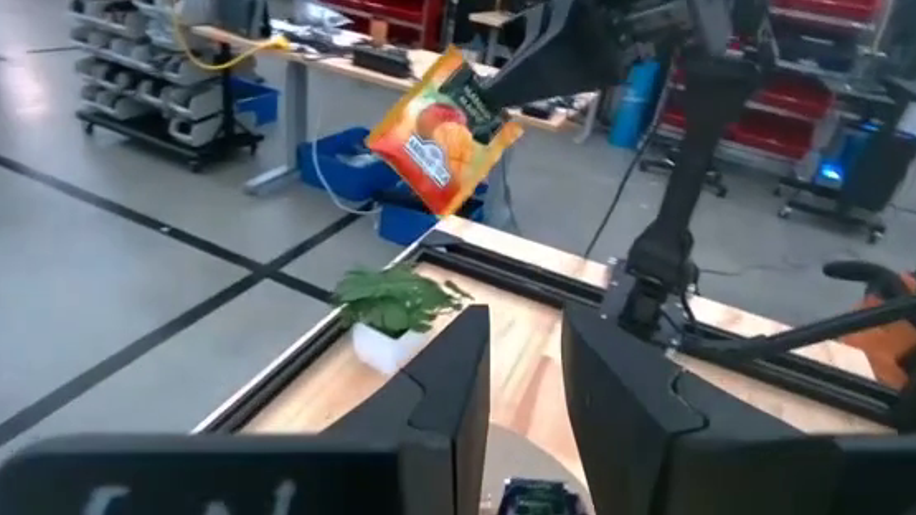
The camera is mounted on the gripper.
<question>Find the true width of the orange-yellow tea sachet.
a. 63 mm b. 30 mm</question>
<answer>a. 63 mm</answer>
